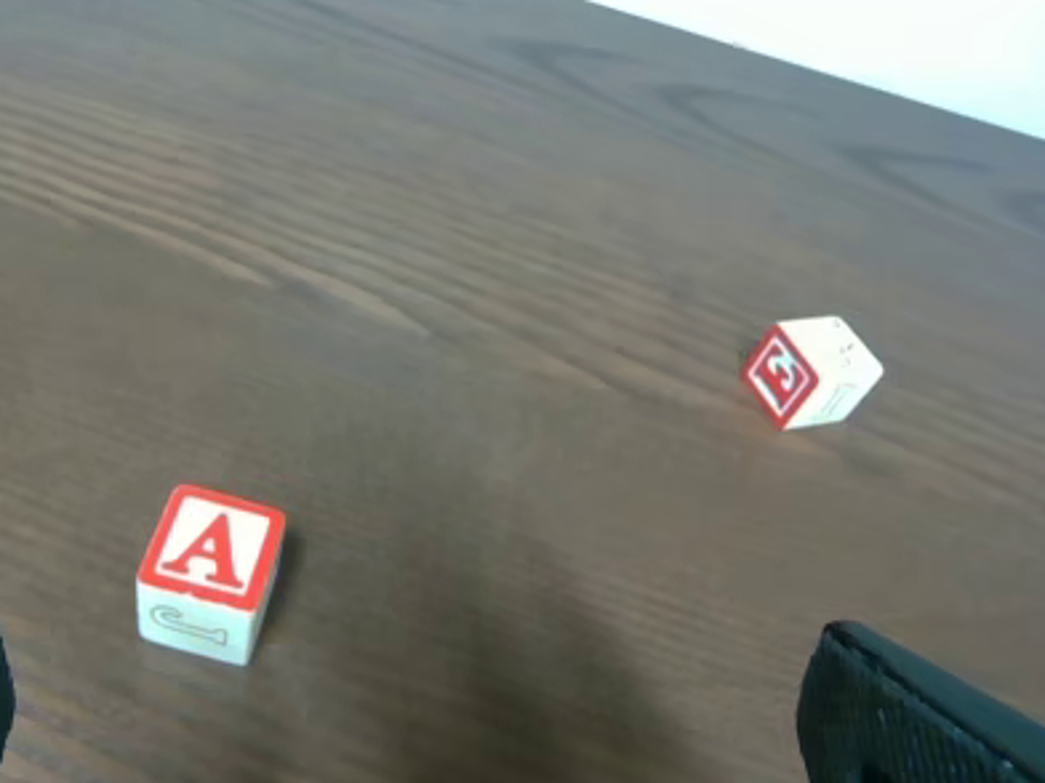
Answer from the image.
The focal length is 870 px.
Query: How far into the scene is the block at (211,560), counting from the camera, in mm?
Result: 212
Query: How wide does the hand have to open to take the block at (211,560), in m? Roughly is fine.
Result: 0.03
